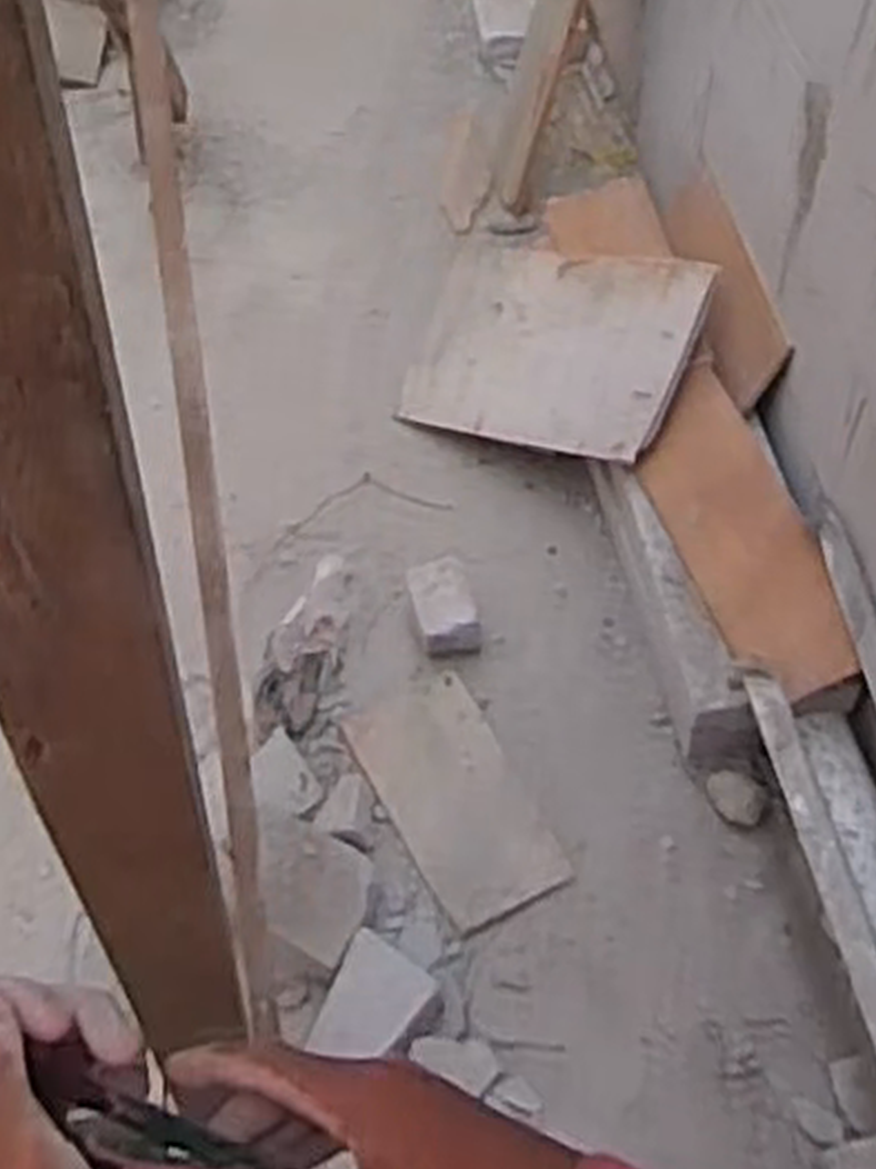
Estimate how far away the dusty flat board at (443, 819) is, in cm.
167.7
